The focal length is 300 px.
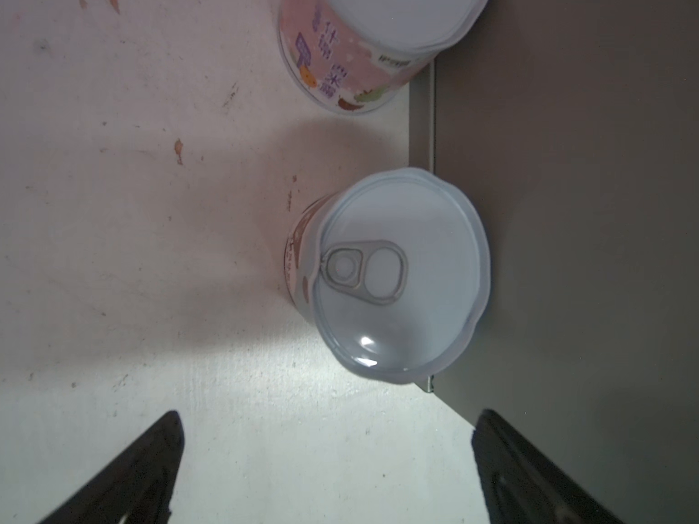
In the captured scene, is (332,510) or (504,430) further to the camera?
(332,510)

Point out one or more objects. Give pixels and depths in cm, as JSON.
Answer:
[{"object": "pink can", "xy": [360, 51], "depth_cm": 11.3}]

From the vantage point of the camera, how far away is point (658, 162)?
0.087 metres

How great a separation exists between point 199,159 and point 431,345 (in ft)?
0.429

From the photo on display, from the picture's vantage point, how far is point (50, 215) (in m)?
0.123

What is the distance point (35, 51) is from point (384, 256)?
0.166m

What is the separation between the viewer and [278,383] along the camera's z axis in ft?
0.534

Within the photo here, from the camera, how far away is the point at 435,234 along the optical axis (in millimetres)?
118

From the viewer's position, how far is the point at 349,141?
167 millimetres

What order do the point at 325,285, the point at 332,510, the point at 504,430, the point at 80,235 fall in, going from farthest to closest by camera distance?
the point at 332,510 → the point at 80,235 → the point at 325,285 → the point at 504,430

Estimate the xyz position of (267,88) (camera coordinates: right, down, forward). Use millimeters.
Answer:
(-42, -82, 150)

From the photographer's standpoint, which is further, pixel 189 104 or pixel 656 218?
pixel 189 104

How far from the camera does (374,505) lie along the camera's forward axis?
0.188 meters

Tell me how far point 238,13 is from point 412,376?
0.572 ft

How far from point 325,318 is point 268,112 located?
0.105m

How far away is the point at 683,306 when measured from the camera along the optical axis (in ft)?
0.278

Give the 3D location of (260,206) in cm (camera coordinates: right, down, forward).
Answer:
(-4.6, -2.7, 15.3)

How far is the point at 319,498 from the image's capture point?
0.575 feet
